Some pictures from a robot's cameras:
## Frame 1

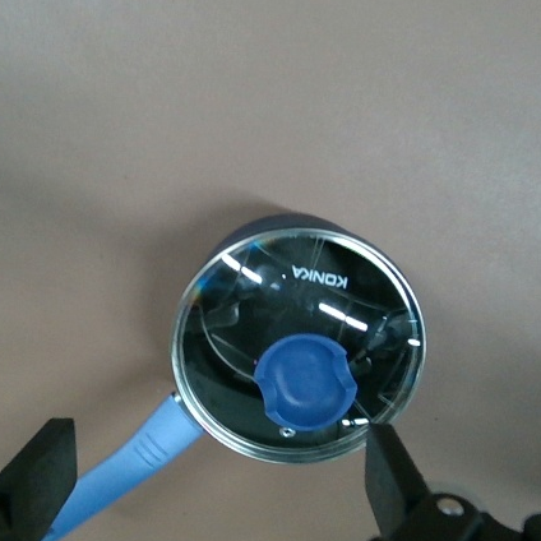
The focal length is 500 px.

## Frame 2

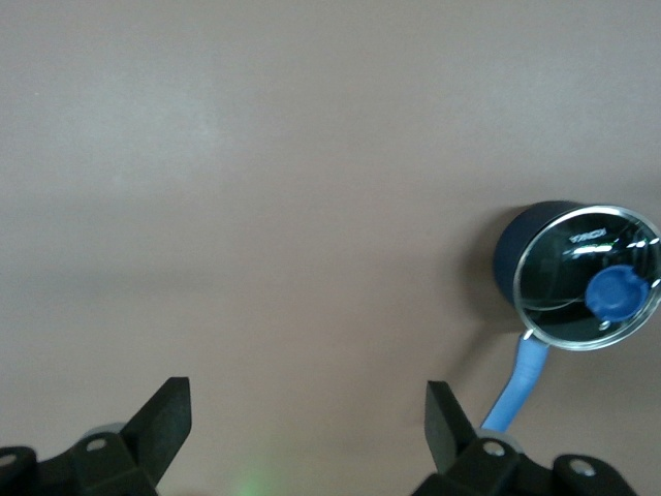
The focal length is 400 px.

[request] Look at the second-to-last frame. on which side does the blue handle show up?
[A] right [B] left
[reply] [B] left
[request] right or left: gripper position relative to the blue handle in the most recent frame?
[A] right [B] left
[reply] [B] left
